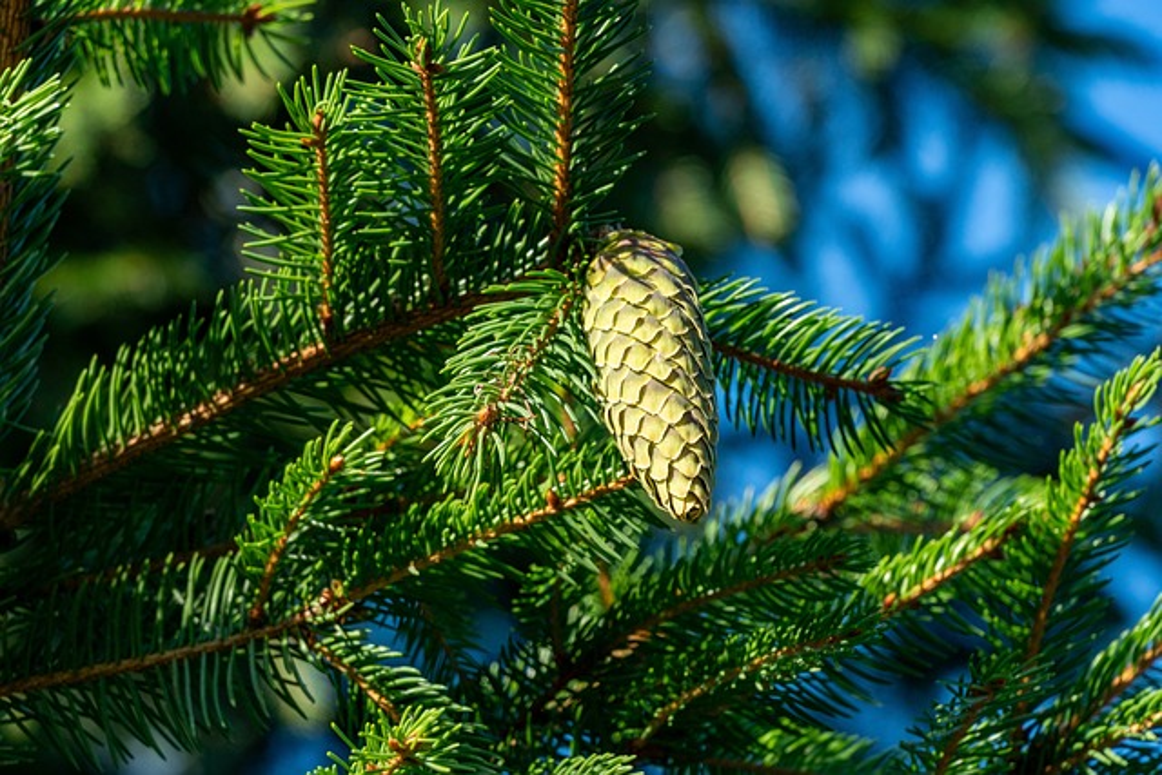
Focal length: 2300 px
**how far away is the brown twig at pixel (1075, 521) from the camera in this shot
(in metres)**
About 0.723 m.

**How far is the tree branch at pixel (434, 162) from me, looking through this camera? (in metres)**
About 0.662 m.

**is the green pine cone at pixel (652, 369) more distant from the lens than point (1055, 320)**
No.

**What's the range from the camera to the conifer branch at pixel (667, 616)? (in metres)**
About 0.727 m.

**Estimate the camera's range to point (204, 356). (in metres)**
About 0.724 m.

